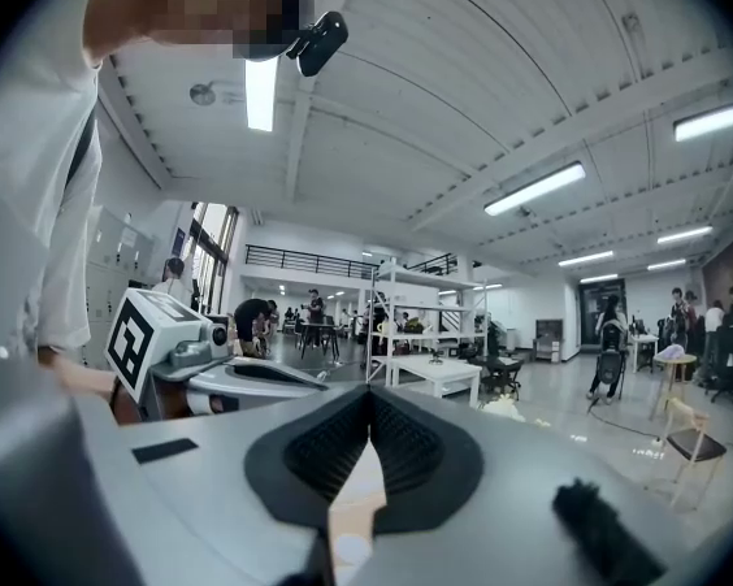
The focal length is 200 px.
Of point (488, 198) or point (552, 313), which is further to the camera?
point (552, 313)

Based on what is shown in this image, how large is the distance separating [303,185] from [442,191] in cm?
189.0

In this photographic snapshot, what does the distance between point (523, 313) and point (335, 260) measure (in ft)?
20.296

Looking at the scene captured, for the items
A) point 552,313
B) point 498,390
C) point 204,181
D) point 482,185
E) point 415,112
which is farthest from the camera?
point 552,313

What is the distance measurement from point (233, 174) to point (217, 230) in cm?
383.1

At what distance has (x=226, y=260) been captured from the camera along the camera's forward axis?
5624 millimetres

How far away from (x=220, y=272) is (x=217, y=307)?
43.97 inches

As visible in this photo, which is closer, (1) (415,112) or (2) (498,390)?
(1) (415,112)

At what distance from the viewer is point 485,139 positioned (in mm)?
1415

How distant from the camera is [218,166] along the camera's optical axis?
6.213 feet

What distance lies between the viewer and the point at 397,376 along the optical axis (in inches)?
87.77

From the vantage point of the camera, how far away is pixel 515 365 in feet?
7.571

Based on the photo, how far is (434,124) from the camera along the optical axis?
137.5 cm

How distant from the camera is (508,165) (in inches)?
59.69

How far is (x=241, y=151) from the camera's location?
5.580 ft

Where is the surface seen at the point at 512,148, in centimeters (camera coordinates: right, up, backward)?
(147.7, 146.5, -142.1)

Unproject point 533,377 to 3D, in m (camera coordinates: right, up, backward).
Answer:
(3.575, -1.843, -3.247)

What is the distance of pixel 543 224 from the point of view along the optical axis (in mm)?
2374

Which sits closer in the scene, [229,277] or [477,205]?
[477,205]

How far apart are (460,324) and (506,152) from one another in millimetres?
2934

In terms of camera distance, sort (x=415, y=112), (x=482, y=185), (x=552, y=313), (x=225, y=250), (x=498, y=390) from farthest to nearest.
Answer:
(x=225, y=250) → (x=552, y=313) → (x=498, y=390) → (x=482, y=185) → (x=415, y=112)

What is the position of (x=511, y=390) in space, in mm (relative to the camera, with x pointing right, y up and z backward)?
(2464, -1685, -2689)

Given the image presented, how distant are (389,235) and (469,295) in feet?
6.332
